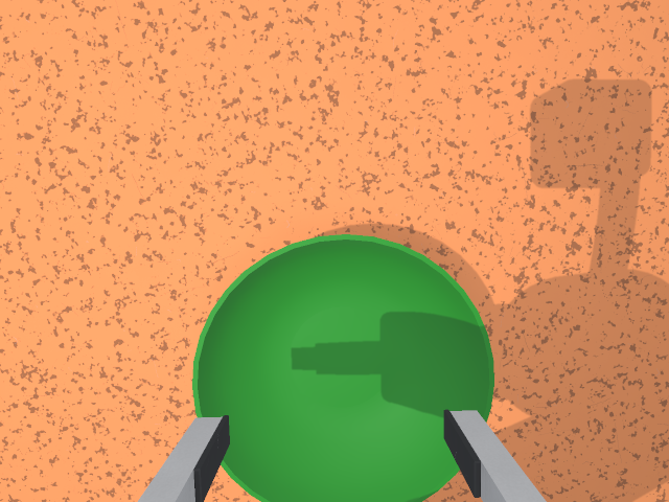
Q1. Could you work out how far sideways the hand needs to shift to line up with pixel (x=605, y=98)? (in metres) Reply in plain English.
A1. That's 0.18 m right.

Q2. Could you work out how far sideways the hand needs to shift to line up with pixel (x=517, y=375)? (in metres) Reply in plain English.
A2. That's 0.13 m right.

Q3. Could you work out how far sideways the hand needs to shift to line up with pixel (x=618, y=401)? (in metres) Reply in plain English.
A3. That's 0.21 m right.

